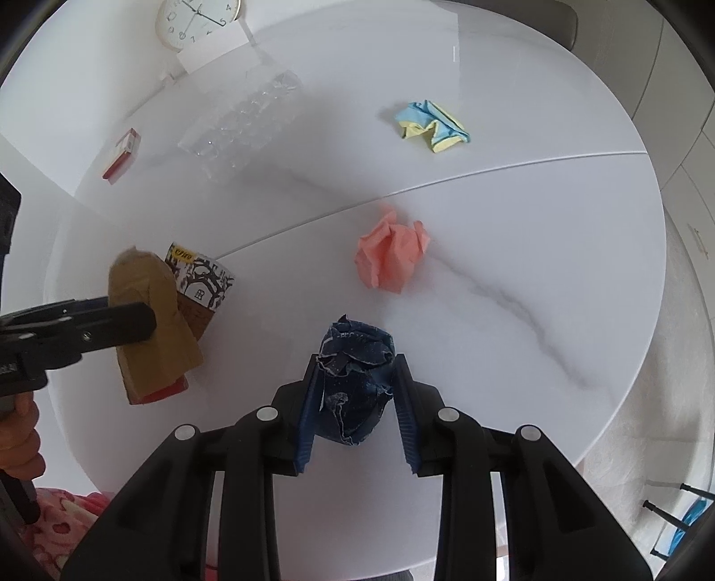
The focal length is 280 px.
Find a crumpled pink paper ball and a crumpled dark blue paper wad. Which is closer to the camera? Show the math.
Crumpled pink paper ball: pixel (391, 257), depth ~ 14.0 cm
Crumpled dark blue paper wad: pixel (355, 385), depth ~ 10.4 cm
Comparison: 10.4 < 14.0
Answer: crumpled dark blue paper wad
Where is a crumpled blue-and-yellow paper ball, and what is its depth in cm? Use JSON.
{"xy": [431, 125], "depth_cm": 17.1}
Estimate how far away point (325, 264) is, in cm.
17.2
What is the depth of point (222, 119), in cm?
26.5
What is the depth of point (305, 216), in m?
0.187
